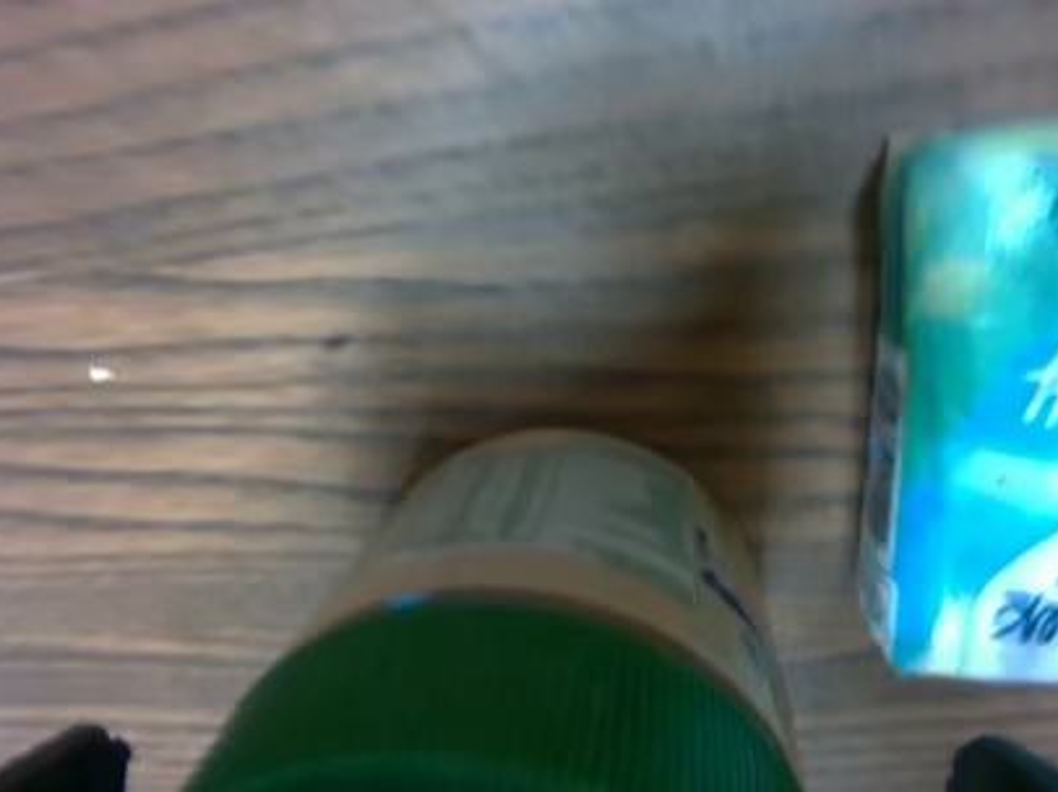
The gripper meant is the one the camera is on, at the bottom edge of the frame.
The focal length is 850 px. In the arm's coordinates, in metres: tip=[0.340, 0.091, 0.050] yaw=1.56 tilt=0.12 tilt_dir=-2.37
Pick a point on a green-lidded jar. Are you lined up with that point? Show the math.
Green-lidded jar: pixel (501, 767)
Going straight down, the gripper lands at: (588, 558)
Gap right in the picture ~ -0.002 m
Gap up in the picture ~ 0.021 m, after correcting for the viewing angle (in raw pixels, the point is below the landing spot)
Picture right, in the arm's axes = (cos(yaw), sin(yaw)) = (cos(1.56), sin(1.56)) = (0.011, 1.000)
Picture up, in the arm's axes = (-sin(yaw), cos(yaw)) = (-1.000, 0.011)
Move = gap right * picture right + gap up * picture up = -0.002 * (0.011, 1.000) + 0.021 * (-1.000, 0.011) = (-0.021, -0.002) m
New position = tip + move = (0.340, 0.091) + (-0.021, -0.002) = (0.319, 0.089) m
Distance to move = sqrt((-0.021)**2 + (-0.002)**2) = 0.021 m
Lined up (within 0.02 m)? 0.021 >= 0.02, so no
